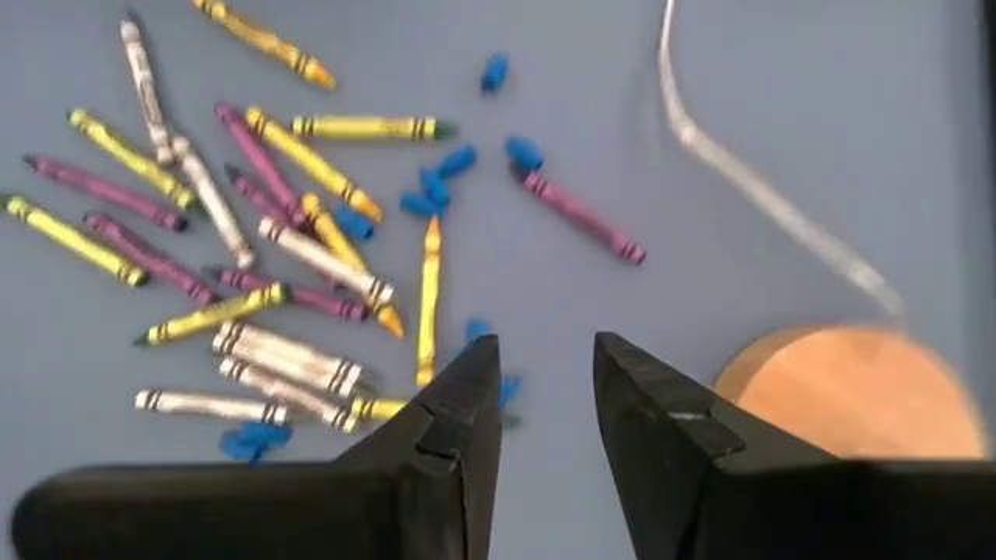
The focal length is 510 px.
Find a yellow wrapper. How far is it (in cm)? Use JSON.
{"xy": [84, 123], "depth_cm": 26.8}
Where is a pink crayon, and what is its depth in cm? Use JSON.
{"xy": [534, 181], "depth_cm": 27.9}
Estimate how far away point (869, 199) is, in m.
0.30
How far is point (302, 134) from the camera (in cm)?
27.8
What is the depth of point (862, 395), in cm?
25.7
